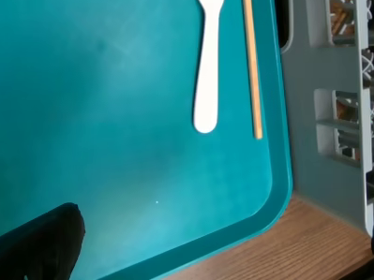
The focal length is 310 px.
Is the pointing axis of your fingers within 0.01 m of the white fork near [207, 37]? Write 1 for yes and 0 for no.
0
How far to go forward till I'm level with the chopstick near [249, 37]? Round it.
21 cm
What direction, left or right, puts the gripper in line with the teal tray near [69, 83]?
left
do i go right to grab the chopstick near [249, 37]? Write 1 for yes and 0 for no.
1
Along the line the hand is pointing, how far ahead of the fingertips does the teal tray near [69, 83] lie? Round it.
14 cm
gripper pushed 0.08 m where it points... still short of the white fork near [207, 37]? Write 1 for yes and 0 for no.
1
